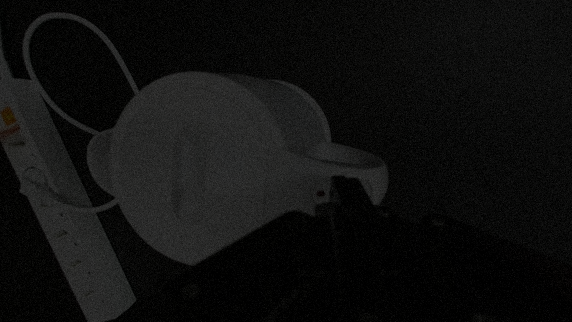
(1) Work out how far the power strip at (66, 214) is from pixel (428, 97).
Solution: 45.5 cm
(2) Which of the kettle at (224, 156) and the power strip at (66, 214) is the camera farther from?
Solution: the power strip
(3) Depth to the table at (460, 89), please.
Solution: 31.9 cm
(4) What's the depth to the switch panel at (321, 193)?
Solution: 18.6 cm
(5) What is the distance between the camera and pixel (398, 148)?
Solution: 34.2 cm
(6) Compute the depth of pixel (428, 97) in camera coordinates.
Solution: 32.7 cm
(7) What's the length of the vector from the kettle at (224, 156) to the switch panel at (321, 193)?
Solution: 6.0 cm
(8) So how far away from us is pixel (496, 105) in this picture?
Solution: 31.5 cm
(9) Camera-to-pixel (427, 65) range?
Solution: 32.2 cm
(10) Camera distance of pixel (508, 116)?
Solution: 31.5 cm
